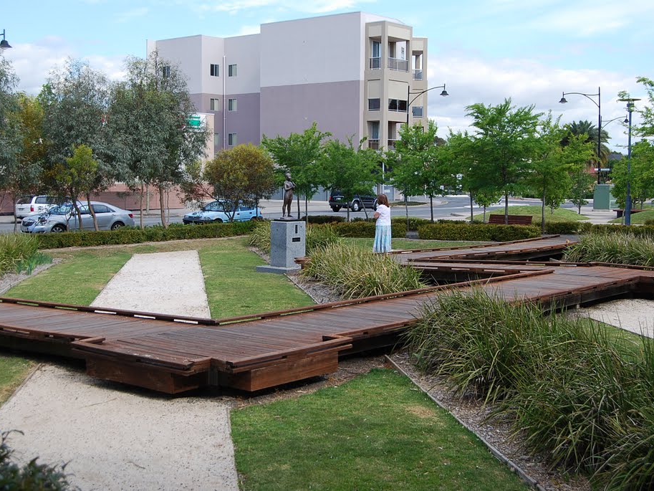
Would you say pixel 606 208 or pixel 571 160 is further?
pixel 606 208

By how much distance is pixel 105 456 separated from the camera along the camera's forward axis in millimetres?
5833

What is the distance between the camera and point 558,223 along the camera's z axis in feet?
93.6

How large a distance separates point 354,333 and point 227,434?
2.70 meters

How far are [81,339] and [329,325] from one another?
307cm

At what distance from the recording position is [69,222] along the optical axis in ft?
95.1

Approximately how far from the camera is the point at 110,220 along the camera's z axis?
3019cm

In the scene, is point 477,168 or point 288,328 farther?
point 477,168

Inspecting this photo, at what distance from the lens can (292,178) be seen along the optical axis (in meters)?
29.5

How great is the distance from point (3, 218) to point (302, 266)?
2829cm

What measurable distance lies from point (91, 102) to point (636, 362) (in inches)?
860

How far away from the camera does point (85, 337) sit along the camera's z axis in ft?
27.5

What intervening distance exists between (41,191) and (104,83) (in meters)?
4.20

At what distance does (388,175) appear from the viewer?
31.1 metres

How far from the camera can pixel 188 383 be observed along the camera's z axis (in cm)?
741

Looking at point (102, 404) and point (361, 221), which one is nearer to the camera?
point (102, 404)

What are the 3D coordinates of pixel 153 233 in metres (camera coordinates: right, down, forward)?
(-6.01, -0.42, 25.49)

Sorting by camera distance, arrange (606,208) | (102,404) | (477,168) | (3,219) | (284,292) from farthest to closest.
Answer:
1. (606,208)
2. (3,219)
3. (477,168)
4. (284,292)
5. (102,404)

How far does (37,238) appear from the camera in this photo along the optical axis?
21.6m

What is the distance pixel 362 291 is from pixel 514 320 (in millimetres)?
5862

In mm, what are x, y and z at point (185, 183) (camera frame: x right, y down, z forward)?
(-5561, -2443, 28842)

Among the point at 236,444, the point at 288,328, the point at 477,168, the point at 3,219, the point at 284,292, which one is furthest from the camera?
the point at 3,219

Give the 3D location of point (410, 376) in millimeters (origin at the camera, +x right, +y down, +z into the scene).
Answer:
(941, 1485, 8378)
